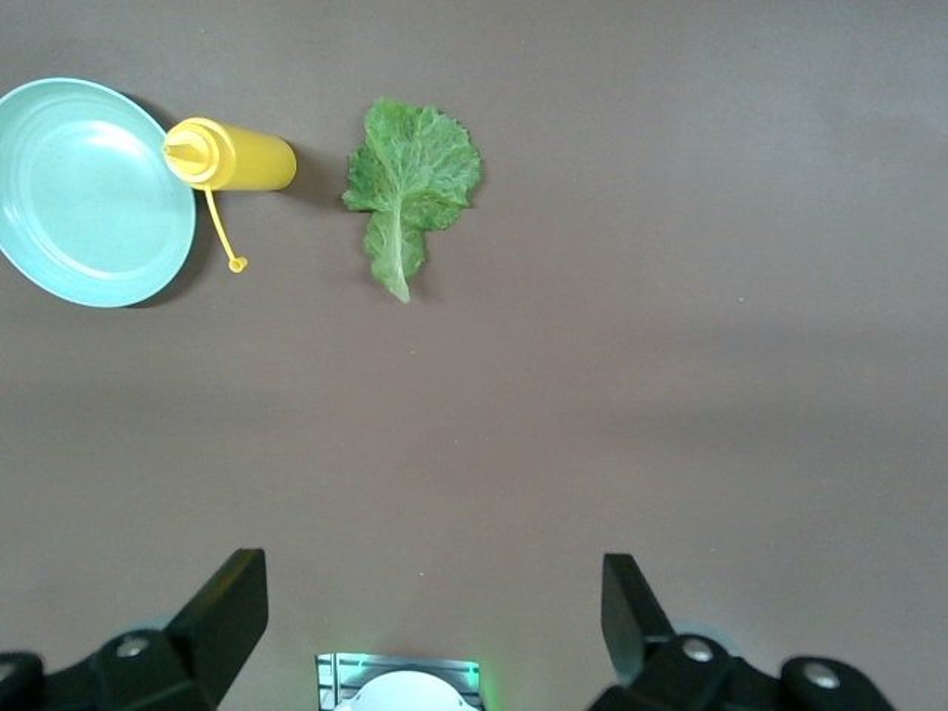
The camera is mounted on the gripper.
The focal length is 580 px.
What is the forward (approach-axis) distance from the jaw tips to the leaf?
~0.367 metres
What is the forward (approach-axis) distance from the jaw tips to the yellow squeeze bottle?
~0.241 metres
does the gripper need to shift left to line up with the yellow squeeze bottle
Answer yes or no.
Yes
Horizontally speaking, is the leaf right of the tool tip? Answer yes or no.
No
